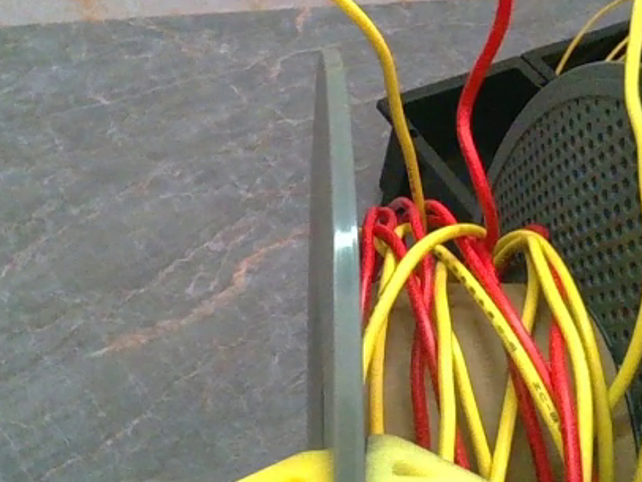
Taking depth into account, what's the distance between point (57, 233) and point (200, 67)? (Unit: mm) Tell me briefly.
Around 187 mm.
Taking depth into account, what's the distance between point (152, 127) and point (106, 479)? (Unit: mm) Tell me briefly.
Around 255 mm.
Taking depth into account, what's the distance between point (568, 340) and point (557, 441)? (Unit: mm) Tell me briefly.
Around 19 mm.
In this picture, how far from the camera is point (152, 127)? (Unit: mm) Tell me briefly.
That's 470 mm.
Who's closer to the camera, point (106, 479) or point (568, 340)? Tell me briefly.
point (568, 340)
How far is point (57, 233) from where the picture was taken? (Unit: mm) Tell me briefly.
408 mm from the camera.
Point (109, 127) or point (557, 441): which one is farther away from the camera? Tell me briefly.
Point (109, 127), it's more distant.
